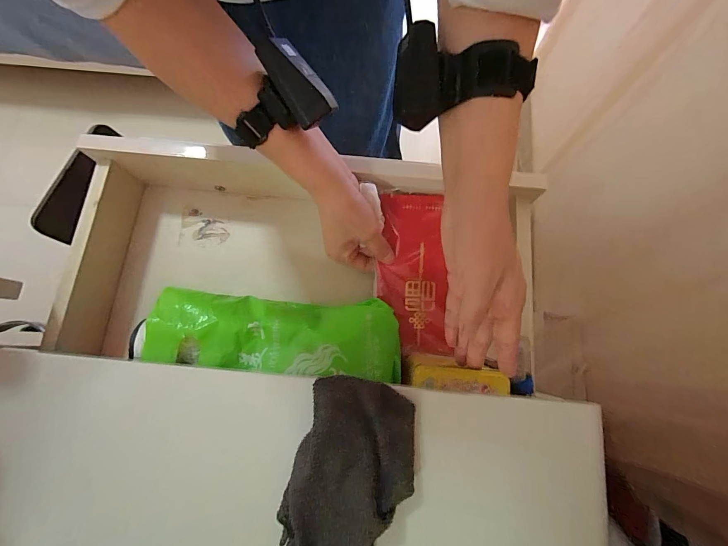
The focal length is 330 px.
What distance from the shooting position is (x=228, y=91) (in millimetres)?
276

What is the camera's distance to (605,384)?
52.0 cm

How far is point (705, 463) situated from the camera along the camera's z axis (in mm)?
393

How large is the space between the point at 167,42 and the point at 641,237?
63.9 centimetres

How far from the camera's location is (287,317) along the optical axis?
33.1 cm

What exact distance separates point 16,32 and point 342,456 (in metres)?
1.379

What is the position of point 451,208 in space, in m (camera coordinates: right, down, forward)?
(0.069, -0.050, 0.257)

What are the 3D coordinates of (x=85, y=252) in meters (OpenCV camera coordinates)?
(-0.301, -0.022, 0.356)

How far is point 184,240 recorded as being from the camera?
0.422 m

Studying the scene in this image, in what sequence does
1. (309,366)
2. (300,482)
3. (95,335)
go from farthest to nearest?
1. (95,335)
2. (309,366)
3. (300,482)

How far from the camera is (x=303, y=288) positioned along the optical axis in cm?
41.7

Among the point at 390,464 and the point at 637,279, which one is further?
the point at 637,279

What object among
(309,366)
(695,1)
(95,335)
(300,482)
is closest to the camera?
(300,482)

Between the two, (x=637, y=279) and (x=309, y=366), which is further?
(x=637, y=279)

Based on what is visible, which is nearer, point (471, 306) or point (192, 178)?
point (471, 306)

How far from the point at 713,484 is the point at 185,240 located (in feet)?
2.299

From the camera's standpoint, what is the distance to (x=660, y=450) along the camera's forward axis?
0.439m

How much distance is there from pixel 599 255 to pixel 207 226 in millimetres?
620

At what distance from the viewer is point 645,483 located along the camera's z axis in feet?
1.478

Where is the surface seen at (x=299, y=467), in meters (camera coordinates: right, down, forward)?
(-0.047, 0.143, 0.242)

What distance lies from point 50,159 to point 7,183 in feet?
0.744

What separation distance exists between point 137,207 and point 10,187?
4.798 feet

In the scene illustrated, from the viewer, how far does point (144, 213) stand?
431 mm
